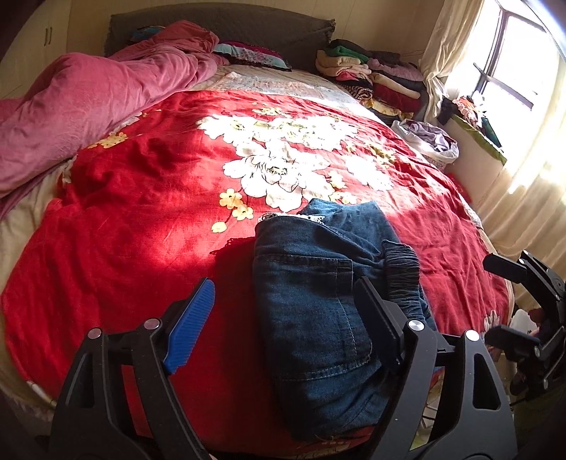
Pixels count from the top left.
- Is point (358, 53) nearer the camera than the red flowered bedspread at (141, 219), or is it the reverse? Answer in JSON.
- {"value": "red flowered bedspread at (141, 219)"}
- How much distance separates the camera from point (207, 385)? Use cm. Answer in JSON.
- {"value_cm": 12.4}
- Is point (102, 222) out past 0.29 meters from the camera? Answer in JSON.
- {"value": false}
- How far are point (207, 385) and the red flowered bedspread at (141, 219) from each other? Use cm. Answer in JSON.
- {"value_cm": 18.2}
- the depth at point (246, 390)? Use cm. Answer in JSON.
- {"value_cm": 12.9}
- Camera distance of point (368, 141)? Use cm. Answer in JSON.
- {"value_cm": 50.5}
